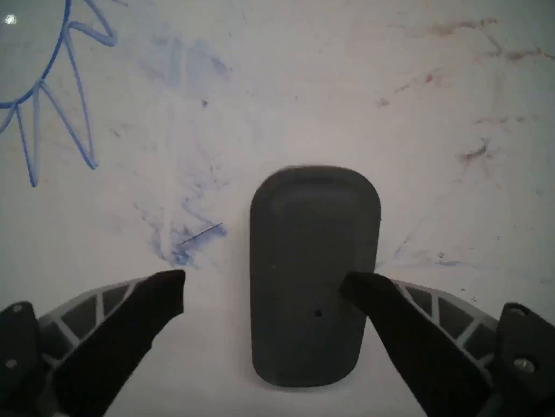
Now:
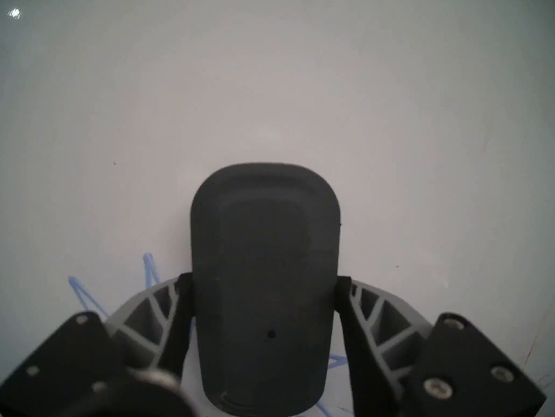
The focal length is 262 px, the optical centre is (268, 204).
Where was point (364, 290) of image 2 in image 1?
on the gripper
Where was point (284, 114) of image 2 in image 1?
out of view
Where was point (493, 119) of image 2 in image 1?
out of view
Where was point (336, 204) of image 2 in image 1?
moved
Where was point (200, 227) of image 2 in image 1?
moved
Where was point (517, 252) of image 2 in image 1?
out of view
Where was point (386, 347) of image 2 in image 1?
on the gripper
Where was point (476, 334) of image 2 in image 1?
on the gripper
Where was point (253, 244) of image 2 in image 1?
moved
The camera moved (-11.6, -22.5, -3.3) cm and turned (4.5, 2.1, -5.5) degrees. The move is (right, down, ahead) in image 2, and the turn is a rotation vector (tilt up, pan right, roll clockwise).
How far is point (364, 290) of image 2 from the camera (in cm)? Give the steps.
Same point in image 1: it moves with the camera, so can't triangulate
Depth: about 9.8 cm
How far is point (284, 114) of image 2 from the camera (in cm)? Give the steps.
Same point in image 1: out of view, so can't triangulate
Depth: about 11.4 cm
